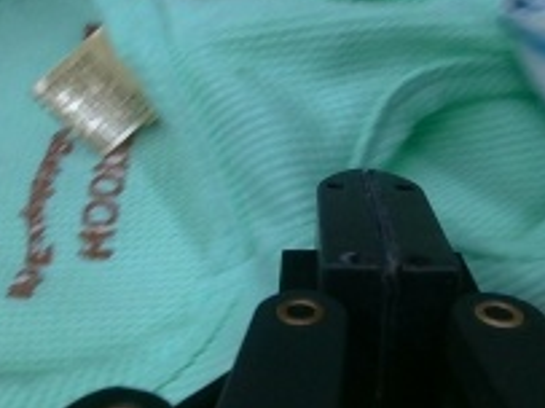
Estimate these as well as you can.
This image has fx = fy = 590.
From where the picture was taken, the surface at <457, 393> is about 7.1cm away.
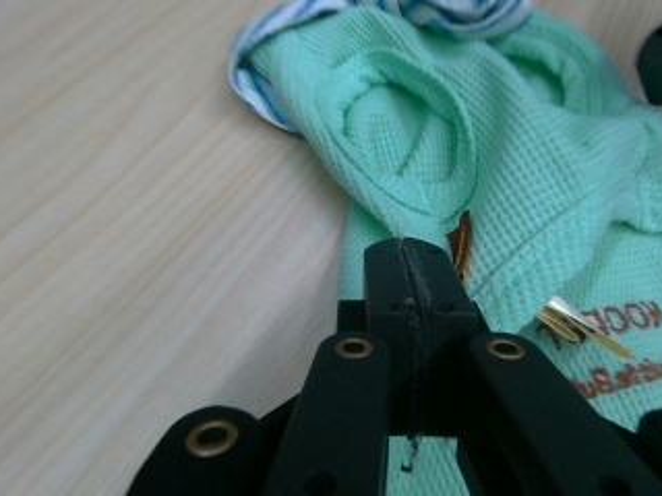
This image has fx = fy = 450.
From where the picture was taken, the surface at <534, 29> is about 17.8cm away.
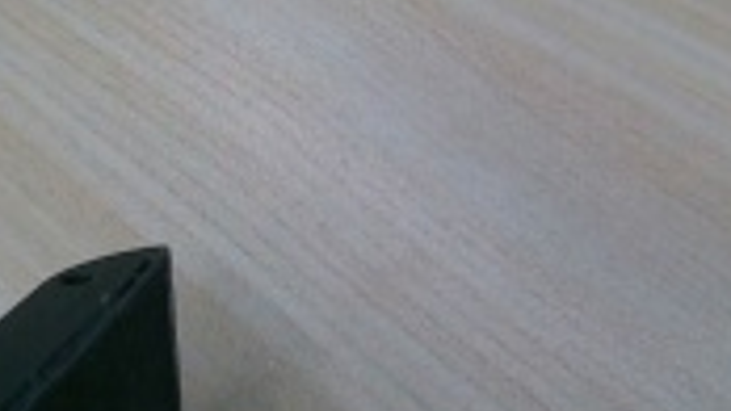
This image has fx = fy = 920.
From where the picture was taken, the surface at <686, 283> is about 11.0cm away.
